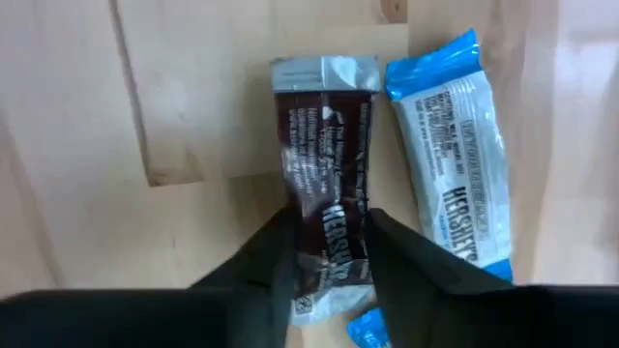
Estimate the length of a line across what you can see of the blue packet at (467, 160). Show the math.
Physical span ≈ 3.0 cm
Edges: (412, 175), (504, 151)
Span in pixels = √((504 − 412)² + (175 − 151)²) = 95 px
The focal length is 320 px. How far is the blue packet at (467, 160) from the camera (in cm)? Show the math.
Depth = focal length × physical span ÷ span in pixels = 320 × 3.0 ÷ 95 = 10.1 cm
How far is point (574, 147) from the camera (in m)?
0.116
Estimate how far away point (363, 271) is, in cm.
9.4
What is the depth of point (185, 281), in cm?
10.1
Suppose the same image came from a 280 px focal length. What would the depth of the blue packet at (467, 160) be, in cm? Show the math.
Depth = focal length × physical span ÷ span in pixels = 280 × 3.0 ÷ 95 = 8.8 cm
